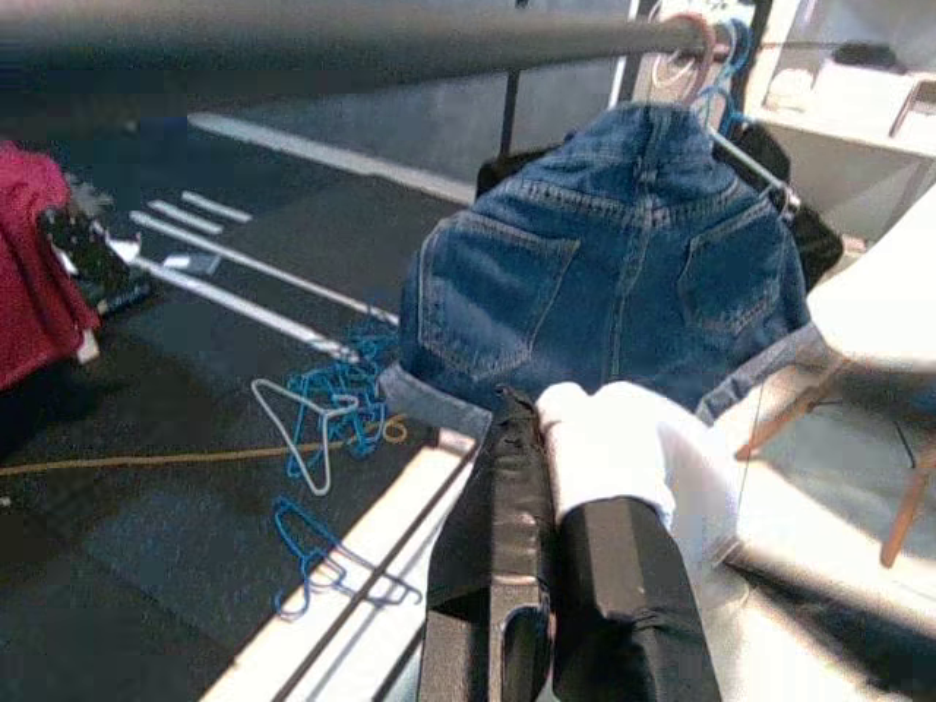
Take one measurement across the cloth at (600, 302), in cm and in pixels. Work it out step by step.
Actual span ≈ 36.7 cm
Opposite edges: (424, 420), (761, 197)
Span in pixels = √((761 - 424)² + (420 - 197)²) = 404 px
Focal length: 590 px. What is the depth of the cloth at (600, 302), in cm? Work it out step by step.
Depth = focal length × actual span / span in pixels = 590 × 36.7 / 404 = 53.6 cm
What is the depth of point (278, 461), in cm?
119.0
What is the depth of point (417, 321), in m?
0.48
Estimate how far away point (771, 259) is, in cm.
57.9
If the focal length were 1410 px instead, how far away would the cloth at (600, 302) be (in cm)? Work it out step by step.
Depth = focal length × actual span / span in pixels = 1410 × 36.7 / 404 = 128.1 cm
